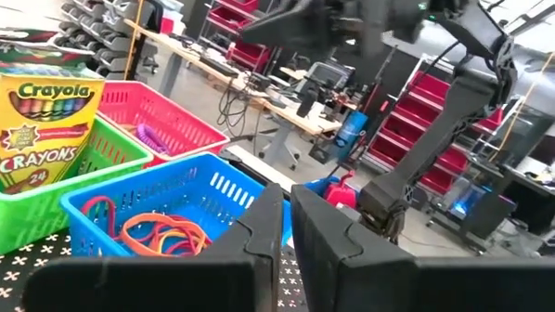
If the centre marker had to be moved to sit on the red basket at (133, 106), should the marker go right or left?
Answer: left
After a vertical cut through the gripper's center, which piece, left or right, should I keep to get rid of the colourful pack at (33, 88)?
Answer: right
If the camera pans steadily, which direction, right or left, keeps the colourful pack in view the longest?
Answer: left
